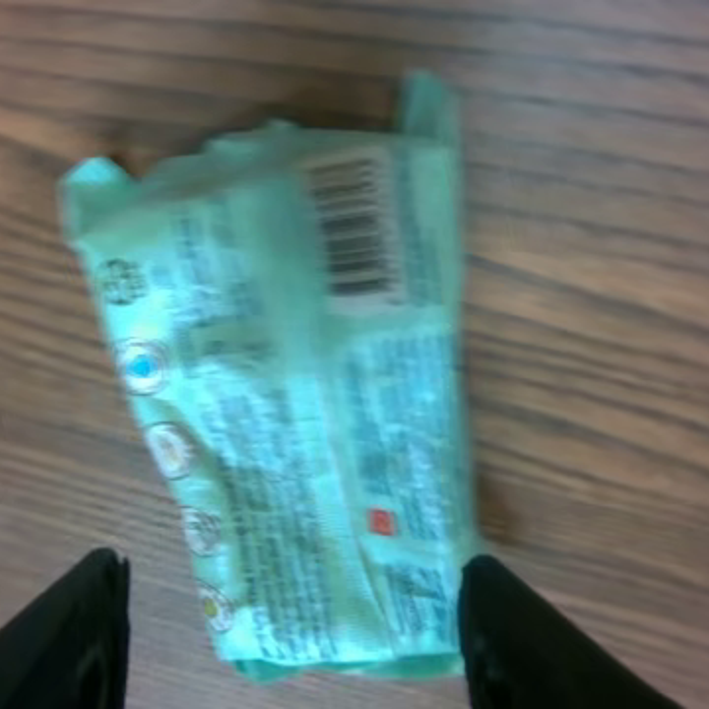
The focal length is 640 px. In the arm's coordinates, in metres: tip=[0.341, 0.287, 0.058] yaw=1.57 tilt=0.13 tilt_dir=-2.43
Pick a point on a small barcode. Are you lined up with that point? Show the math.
Small barcode: pixel (347, 184)
Spot straight below the gripper: (325, 463)
Offset right in the picture: about 0.003 m
Offset up in the picture: about 0.056 m
Picture right, in the arm's axes = (cos(yaw), sin(yaw)) = (cos(1.57), sin(1.57)) = (0.001, 1.000)
Picture up, in the arm's axes = (-sin(yaw), cos(yaw)) = (-1.000, 0.001)
Move = offset right * picture right + offset up * picture up = 0.003 * (0.001, 1.000) + 0.056 * (-1.000, 0.001) = (-0.056, 0.003) m
Goal = tip + move = (0.341, 0.287) + (-0.056, 0.003) = (0.285, 0.290) m
Length of the move = sqrt((-0.056)^2 + 0.003^2) = 0.056 m
Lined up (within 0.02 m)? 0.056 >= 0.02, so no
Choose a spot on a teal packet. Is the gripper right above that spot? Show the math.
Teal packet: pixel (272, 255)
Spot straight below the gripper: (325, 463)
Offset right in the picture: about -0.010 m
Offset up in the picture: about 0.043 m
Picture right, in the arm's axes = (cos(yaw), sin(yaw)) = (cos(1.57), sin(1.57)) = (0.001, 1.000)
Picture up, in the arm's axes = (-sin(yaw), cos(yaw)) = (-1.000, 0.001)
Move = offset right * picture right + offset up * picture up = -0.010 * (0.001, 1.000) + 0.043 * (-1.000, 0.001) = (-0.043, -0.010) m
Goal = tip + move = (0.341, 0.287) + (-0.043, -0.010) = (0.298, 0.277) m
Length of the move = sqrt((-0.043)^2 + (-0.010)^2) = 0.044 m
Lined up (within 0.02 m)? 0.044 >= 0.02, so no
